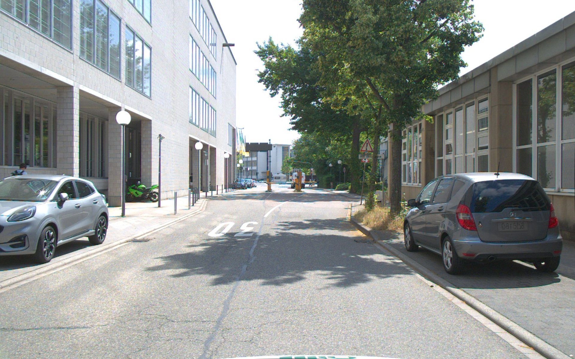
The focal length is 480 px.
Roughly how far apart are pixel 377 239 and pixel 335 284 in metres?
5.55

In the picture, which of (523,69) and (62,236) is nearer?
(62,236)

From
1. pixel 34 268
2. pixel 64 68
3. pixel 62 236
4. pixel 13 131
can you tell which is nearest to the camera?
pixel 34 268

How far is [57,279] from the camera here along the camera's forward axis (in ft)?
25.0

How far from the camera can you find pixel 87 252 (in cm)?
994

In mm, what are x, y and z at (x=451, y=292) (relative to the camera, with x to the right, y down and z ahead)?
(2182, 1515, 6615)

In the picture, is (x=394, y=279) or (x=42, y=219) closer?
(x=394, y=279)

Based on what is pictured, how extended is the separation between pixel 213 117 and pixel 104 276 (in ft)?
157

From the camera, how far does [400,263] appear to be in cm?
905

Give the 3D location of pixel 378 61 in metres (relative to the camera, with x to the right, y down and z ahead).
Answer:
(2.02, -2.58, 11.32)

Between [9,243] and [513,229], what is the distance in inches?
322

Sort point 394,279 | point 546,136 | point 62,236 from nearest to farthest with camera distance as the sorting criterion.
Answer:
point 394,279 < point 62,236 < point 546,136

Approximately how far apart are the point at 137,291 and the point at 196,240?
551 cm

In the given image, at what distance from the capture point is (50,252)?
8.66 meters

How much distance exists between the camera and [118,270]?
8217mm

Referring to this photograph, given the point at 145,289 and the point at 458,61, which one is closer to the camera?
the point at 145,289

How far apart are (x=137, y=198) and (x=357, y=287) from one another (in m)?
23.7

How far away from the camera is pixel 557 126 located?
12.1 meters

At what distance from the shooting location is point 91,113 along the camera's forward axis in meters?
26.7

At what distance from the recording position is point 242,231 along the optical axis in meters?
14.0

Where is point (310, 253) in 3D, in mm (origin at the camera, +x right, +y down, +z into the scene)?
(386, 1541, 10098)

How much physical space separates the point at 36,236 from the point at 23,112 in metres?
14.5

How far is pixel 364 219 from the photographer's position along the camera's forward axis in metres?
16.0
